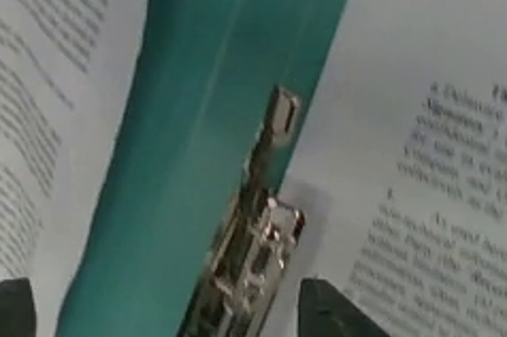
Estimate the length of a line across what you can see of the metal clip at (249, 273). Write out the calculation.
True size ≈ 2.2 cm
Endpoints: (206, 257), (278, 285)
Apparent size = √((278 − 206)² + (285 − 257)²) = 77 px
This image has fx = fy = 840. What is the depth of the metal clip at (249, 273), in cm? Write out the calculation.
Depth = focal length × true size / apparent size = 840 × 2.2 / 77 = 24.0 cm
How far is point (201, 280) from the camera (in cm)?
24.4
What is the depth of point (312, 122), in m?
0.222
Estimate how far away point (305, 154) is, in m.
0.224
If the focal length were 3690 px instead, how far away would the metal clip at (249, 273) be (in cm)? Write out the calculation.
Depth = focal length × true size / apparent size = 3690 × 2.2 / 77 = 105.4 cm
